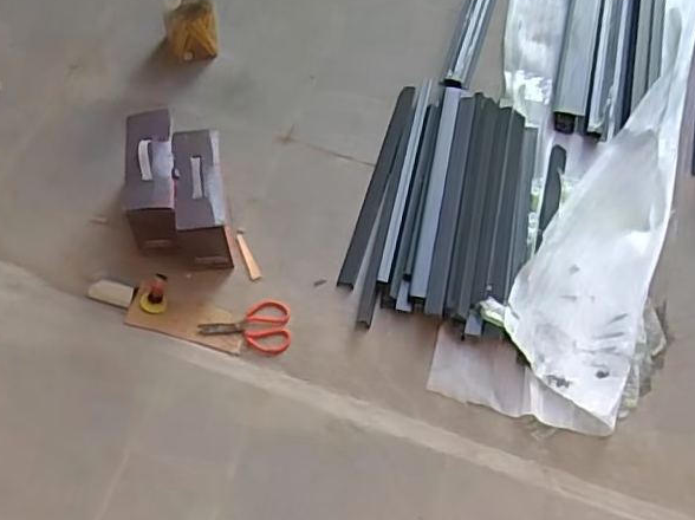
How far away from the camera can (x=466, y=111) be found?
1730 millimetres

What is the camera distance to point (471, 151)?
65.68 inches

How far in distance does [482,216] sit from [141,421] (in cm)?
85.7

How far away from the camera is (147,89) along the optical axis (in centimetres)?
179.6

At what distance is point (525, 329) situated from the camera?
147.8 centimetres

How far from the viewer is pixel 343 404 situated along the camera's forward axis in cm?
139.8

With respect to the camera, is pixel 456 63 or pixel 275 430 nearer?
pixel 275 430

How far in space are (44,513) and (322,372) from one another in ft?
1.94

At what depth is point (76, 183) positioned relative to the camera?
1.67 meters

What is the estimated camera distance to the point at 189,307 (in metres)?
1.50

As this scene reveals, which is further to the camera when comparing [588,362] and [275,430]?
[588,362]

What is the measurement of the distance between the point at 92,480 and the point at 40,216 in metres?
0.65

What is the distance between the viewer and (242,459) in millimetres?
1319

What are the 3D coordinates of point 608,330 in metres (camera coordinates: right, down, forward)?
(0.575, 0.155, 1.545)

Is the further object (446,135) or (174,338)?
(446,135)

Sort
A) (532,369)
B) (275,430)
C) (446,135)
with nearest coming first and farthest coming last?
1. (275,430)
2. (532,369)
3. (446,135)

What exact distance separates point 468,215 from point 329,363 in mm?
460

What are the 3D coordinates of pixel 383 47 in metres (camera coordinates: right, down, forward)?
(0.092, -0.543, 1.791)

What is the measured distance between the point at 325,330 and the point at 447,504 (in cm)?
43.8

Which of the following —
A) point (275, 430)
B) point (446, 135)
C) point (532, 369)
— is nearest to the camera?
point (275, 430)

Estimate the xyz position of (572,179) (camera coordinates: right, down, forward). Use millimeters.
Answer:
(551, -198, 1712)

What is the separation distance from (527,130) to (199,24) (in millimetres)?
861

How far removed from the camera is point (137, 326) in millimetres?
1478
